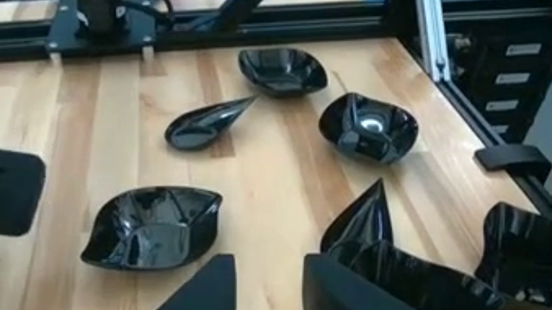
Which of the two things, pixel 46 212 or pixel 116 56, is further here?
pixel 116 56

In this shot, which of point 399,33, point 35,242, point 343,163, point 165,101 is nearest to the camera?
point 35,242

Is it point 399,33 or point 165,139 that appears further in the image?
point 399,33

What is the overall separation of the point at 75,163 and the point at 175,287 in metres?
0.172

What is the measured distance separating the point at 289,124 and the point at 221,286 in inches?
17.35

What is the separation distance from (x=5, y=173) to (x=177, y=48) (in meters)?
0.365

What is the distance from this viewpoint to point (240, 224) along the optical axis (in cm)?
40.9

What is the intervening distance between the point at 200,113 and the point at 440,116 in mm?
239

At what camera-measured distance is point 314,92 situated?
21.75 inches

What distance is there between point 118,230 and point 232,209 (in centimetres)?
9.8

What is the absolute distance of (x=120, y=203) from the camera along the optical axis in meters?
0.377

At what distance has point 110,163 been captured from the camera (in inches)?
18.15

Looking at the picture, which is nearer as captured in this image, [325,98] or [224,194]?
[224,194]

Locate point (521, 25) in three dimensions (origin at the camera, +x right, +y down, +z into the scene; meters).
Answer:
(0.306, -0.162, 0.707)

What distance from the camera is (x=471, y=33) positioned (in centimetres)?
70.7

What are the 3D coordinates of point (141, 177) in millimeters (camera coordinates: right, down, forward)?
(-117, 19, 449)

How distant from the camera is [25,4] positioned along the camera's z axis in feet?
2.386

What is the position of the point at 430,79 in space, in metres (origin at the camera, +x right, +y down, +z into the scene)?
(0.168, -0.083, 0.611)

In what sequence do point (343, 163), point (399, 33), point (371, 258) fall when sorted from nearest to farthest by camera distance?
point (371, 258), point (343, 163), point (399, 33)

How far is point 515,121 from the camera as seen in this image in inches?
31.53

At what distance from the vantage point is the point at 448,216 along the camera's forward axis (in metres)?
0.430

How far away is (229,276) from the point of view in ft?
0.304

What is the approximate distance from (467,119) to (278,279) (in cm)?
28.4
